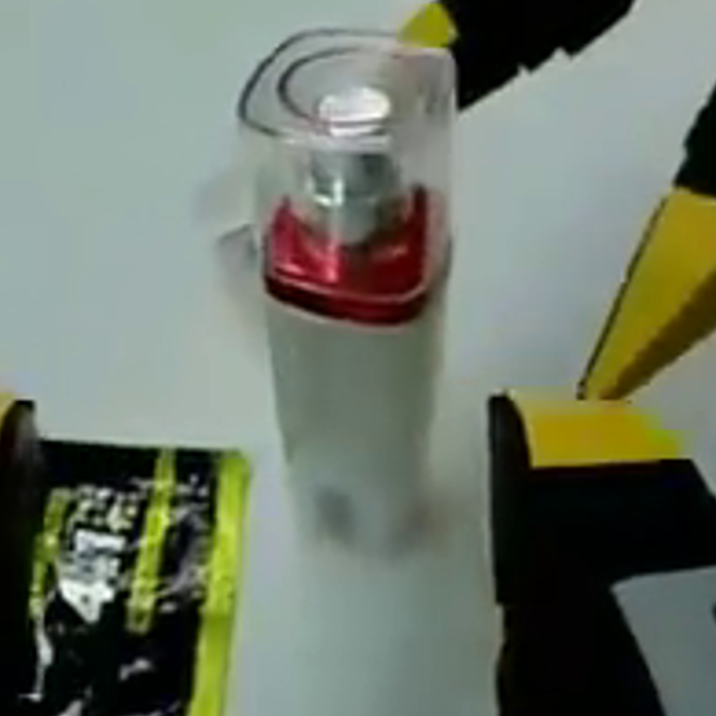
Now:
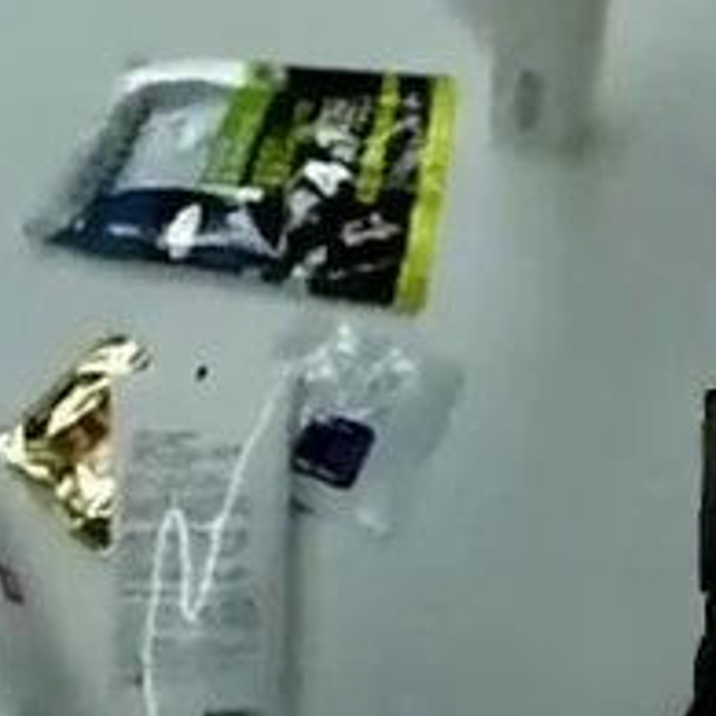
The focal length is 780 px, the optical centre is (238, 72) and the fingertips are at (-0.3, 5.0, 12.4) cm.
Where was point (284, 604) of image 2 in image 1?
out of view
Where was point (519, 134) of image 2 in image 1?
[328, 533]
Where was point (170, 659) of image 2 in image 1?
out of view
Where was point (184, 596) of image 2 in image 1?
out of view
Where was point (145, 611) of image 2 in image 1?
out of view
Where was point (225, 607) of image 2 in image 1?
out of view
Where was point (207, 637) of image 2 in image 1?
out of view
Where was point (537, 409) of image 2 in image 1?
out of view
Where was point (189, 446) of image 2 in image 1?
out of view
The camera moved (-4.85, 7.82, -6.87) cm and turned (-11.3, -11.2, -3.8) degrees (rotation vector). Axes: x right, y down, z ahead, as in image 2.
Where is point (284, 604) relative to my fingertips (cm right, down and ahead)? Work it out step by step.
Same point in image 1: out of view, so can't triangulate
Estimated depth ≈ 17.7 cm
Right of the camera ≈ 1.3 cm
Down from the camera ≈ 14.5 cm
From the fingertips = (right, down, depth) - fingertips = (1.3, 14.5, 17.7) - (-0.3, 5.0, 12.4) = (1.6, 9.5, 5.3) cm
Between the fingers? no
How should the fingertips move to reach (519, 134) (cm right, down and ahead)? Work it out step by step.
Same point in image 1: (328, 533)
Lens distortion: too large to triangulate
Estimated depth ≈ 29.5 cm
Right of the camera ≈ 11.2 cm
Down from the camera ≈ 2.4 cm
From the fingertips = (right, down, depth) - fingertips = (11.2, 2.4, 29.5) - (-0.3, 5.0, 12.4) = (11.5, -2.6, 17.1) cm
Between the fingers? no
